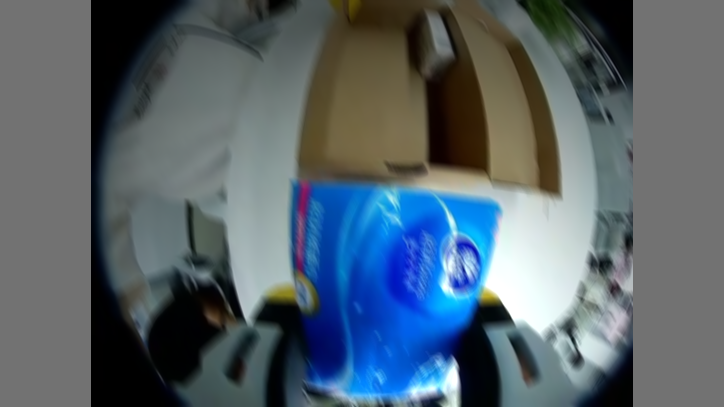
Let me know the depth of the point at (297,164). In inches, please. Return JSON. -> {"result_in": 7.7}
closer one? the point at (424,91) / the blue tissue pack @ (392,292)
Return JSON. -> {"result": "blue tissue pack @ (392,292)"}
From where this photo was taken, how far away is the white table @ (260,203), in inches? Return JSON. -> {"result_in": 7.6}
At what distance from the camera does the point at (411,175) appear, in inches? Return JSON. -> {"result_in": 5.1}
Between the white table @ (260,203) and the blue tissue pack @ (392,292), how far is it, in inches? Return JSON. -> {"result_in": 8.2}
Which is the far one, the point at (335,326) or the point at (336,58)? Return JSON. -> {"result": "point at (336,58)"}
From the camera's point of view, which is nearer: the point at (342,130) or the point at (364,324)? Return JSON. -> {"result": "point at (364,324)"}
